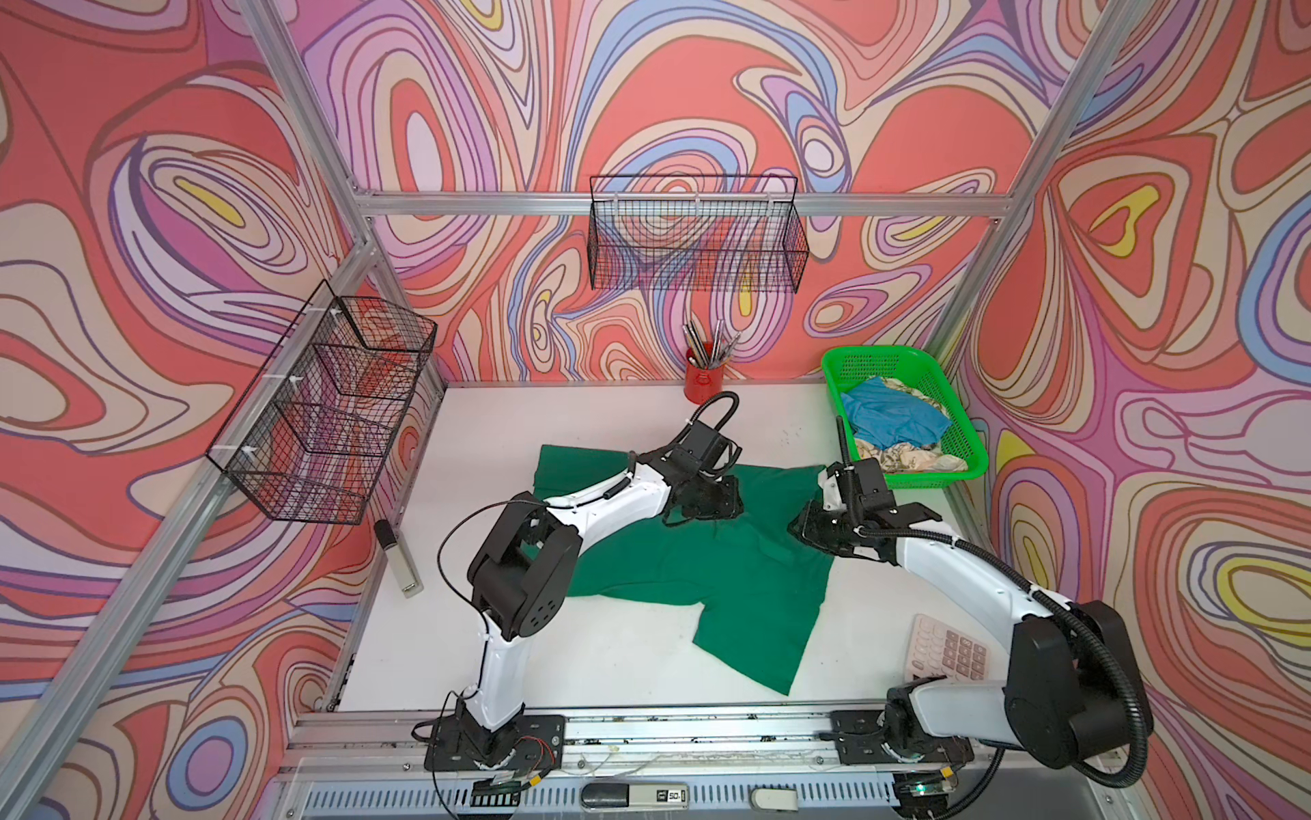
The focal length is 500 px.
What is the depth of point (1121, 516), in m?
0.719
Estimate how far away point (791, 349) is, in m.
1.197
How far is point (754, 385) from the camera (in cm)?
127.0
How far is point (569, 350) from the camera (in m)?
1.211
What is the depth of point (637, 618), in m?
0.882
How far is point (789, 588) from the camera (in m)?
0.894
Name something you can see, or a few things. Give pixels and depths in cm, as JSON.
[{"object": "teal blue t shirt", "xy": [880, 414], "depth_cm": 111.0}, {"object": "metal utensils in cup", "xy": [706, 354], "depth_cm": 117.6}]
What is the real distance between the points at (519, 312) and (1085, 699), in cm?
109.8
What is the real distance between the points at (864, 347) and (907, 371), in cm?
11.3
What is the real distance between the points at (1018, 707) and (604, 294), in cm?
96.4
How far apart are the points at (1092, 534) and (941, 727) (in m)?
0.417
